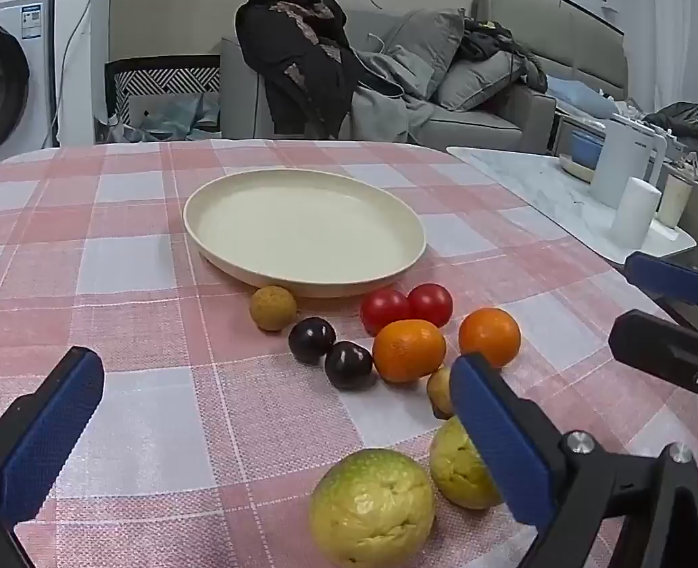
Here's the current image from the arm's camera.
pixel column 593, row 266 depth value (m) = 0.406
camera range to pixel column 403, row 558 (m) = 0.127
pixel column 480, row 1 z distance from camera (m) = 1.919
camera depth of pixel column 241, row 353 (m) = 0.233
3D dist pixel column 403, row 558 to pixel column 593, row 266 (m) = 0.391
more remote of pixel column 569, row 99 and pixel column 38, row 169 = pixel column 569, row 99
